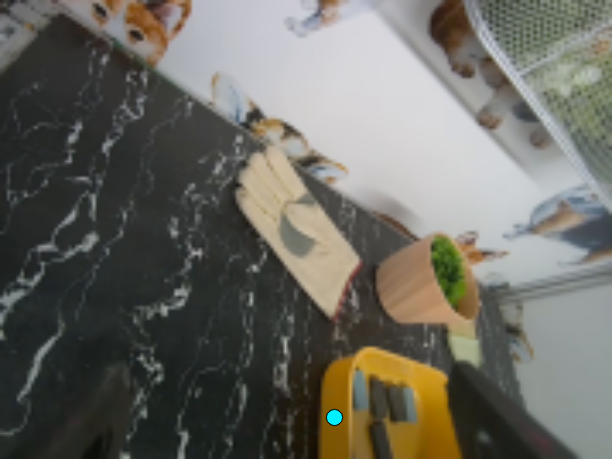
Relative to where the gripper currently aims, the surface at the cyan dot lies 4.8cm right and 30.0cm down.
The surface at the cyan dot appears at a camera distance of 38.2cm.
